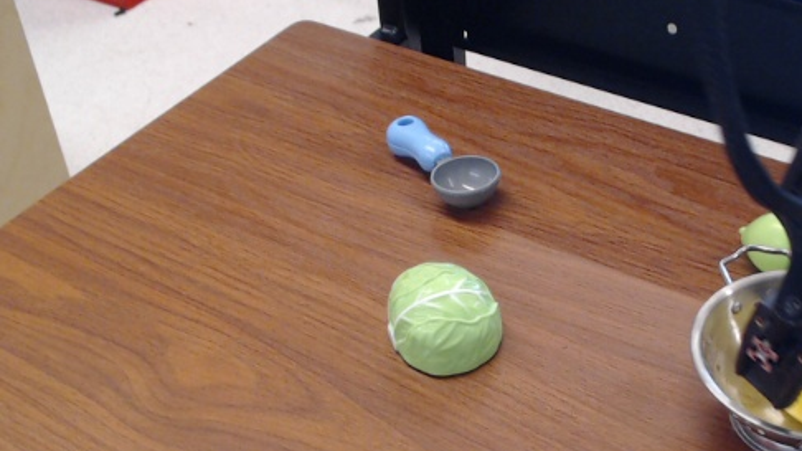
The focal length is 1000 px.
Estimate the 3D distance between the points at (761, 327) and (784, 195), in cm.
4.6
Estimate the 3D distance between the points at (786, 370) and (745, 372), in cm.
3.3
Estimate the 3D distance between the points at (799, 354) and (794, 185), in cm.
5.7
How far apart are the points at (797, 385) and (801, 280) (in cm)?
4.1
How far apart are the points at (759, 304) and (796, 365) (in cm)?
2.5
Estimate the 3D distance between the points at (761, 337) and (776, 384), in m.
0.04
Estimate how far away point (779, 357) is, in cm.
34.0
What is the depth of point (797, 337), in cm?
33.8
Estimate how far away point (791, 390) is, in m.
0.36
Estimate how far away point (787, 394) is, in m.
0.36
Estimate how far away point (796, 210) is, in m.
0.34
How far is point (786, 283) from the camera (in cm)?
33.2
